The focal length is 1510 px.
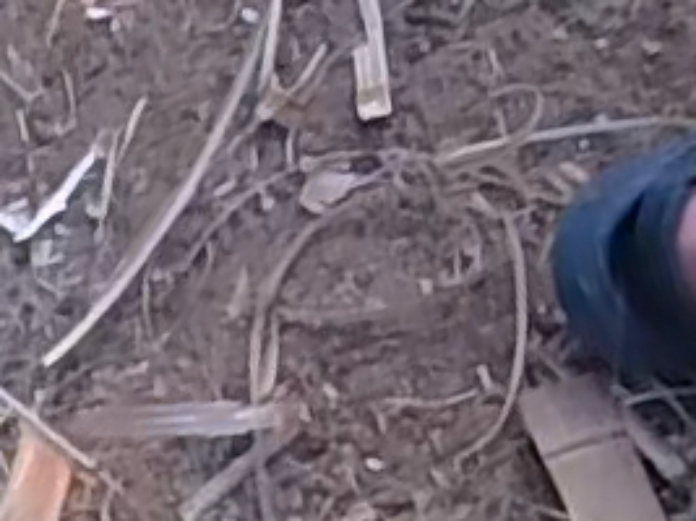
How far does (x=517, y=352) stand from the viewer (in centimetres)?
73.3

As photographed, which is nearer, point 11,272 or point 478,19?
point 11,272

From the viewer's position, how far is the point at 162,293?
0.738m

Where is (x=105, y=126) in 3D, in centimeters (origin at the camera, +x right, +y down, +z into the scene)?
(-12.5, -6.9, 77.4)

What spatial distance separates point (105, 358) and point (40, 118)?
13.9cm

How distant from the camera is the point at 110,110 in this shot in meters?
0.780

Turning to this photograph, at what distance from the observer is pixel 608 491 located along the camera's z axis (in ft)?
2.257

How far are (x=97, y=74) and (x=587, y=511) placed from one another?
332 millimetres

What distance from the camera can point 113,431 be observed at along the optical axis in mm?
709

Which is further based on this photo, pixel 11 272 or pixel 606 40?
pixel 606 40

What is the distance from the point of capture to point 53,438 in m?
0.695

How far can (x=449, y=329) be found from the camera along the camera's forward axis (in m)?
0.740

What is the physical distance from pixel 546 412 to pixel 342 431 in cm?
9.4

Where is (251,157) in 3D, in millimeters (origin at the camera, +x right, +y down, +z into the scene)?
(-49, -52, 769)

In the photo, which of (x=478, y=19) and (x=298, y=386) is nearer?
(x=298, y=386)

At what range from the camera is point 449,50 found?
0.807m

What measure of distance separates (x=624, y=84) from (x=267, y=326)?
236mm

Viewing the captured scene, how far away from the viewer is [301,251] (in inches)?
29.50

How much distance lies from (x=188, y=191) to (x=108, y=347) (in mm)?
87

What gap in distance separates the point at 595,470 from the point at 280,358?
15.3 cm

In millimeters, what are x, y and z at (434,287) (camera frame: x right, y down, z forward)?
(41, 13, 748)
